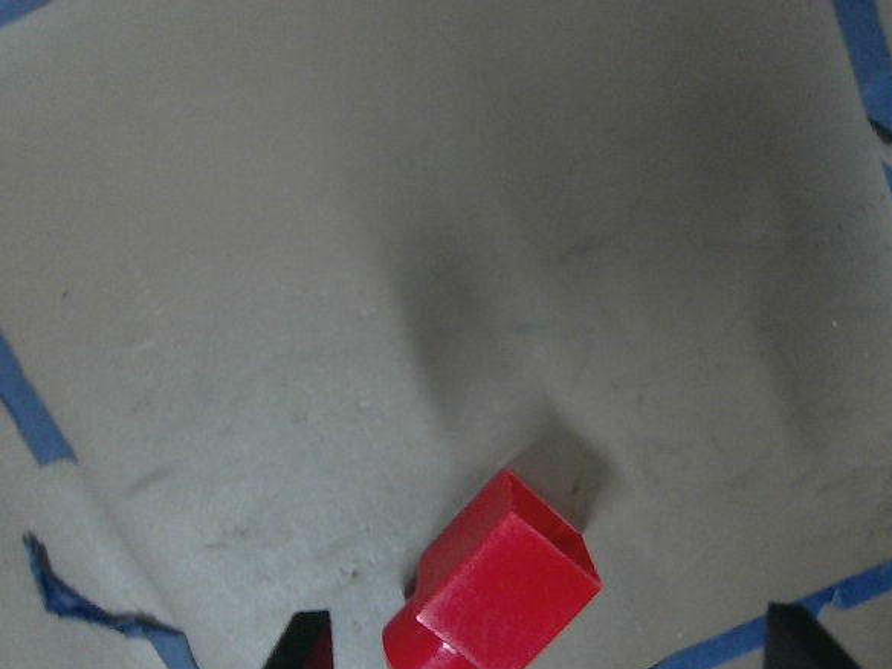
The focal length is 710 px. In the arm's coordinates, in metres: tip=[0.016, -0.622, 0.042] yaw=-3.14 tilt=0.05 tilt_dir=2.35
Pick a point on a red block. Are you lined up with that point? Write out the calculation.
Red block: at (507, 576)
Going straight down, the gripper lands at: (538, 596)
Offset right in the picture ≈ -0.008 m
Offset up in the picture ≈ 0.006 m
Picture right, in the arm's axes = (cos(yaw), sin(yaw)) = (cos(-3.14), sin(-3.14)) = (-1.000, -0.002)
Picture up, in the arm's axes = (-sin(yaw), cos(yaw)) = (0.002, -1.000)
Move = offset right × picture right + offset up × picture up = -0.008 × (-1.000, -0.002) + 0.006 × (0.002, -1.000) = (0.008, -0.006) m
New position = tip + move = (0.016, -0.622) + (0.008, -0.006) = (0.024, -0.628) m
Distance to move = √(0.008² + (-0.006)²) = 0.010 m
Lined up (within 0.02 m)? 0.010 < 0.02, so yes
